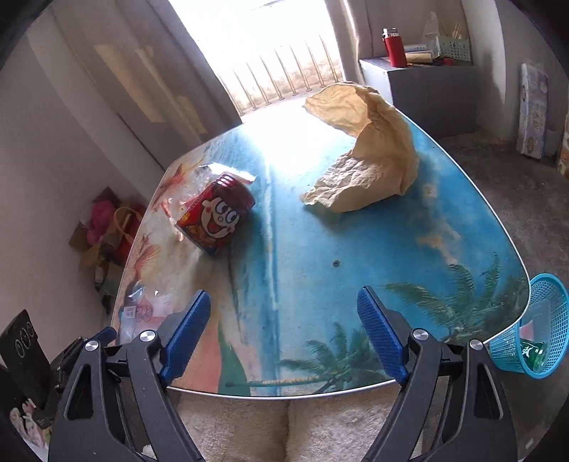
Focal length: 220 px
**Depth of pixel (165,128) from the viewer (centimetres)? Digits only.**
105.3

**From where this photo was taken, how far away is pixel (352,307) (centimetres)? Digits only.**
17.7

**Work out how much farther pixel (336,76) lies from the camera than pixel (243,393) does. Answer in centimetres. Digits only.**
154.9

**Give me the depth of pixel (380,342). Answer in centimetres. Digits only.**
7.9

